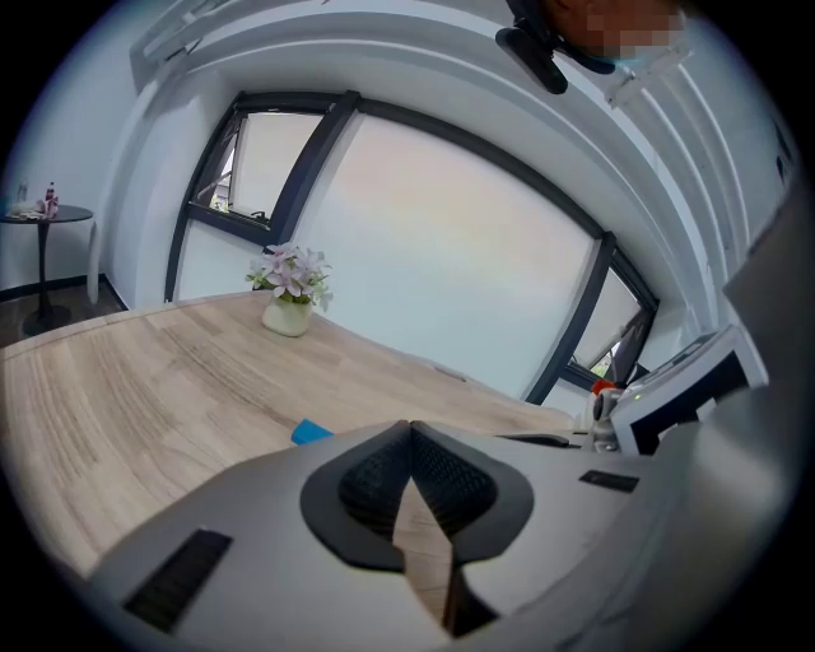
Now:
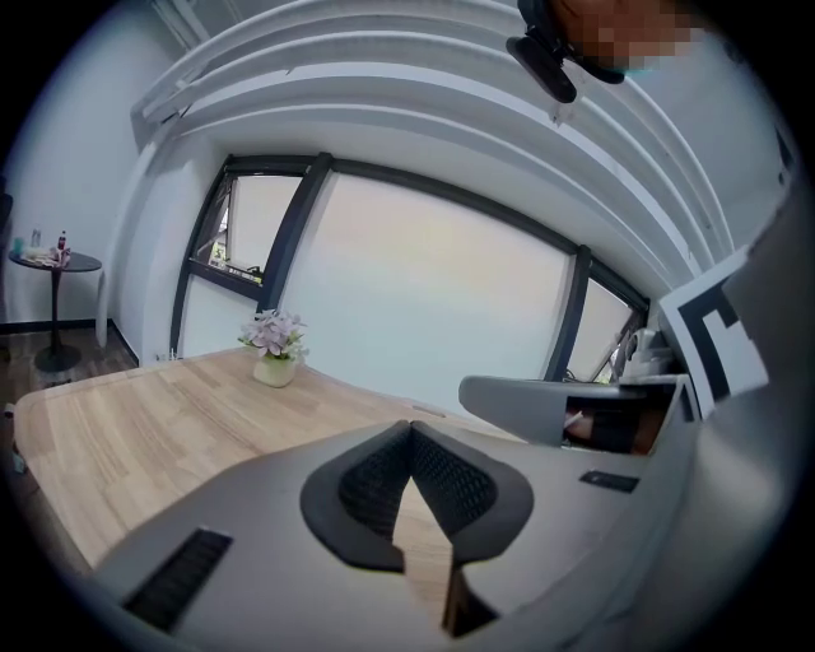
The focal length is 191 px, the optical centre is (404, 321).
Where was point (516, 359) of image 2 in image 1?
[529, 334]
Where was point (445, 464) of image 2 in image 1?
on the gripper
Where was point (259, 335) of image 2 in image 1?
[275, 271]
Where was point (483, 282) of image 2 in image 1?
[508, 250]
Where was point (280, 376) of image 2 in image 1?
[296, 324]
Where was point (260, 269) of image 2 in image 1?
[265, 214]
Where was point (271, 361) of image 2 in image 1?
[287, 304]
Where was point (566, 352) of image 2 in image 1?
[576, 336]
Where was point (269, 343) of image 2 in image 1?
[287, 281]
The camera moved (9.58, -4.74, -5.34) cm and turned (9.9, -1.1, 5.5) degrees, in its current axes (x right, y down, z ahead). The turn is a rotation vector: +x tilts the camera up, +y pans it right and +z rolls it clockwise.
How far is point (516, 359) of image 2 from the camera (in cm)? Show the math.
Match in image 1: (529, 334)
Lens distortion: too large to triangulate
Estimated depth: about 98.0 cm
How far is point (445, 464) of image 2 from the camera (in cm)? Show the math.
Match in image 1: it moves with the camera, so can't triangulate
Estimated depth: about 7.4 cm
